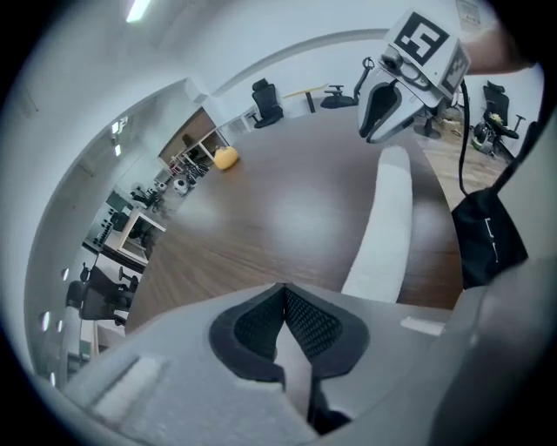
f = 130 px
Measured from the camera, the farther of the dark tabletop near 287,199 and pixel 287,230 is the dark tabletop near 287,199.
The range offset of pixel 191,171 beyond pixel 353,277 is 245 cm.
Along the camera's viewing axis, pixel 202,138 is 283 cm out.
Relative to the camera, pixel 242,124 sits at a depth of 261 cm.
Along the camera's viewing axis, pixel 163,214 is 299 cm out.
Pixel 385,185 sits 18 cm from the camera.
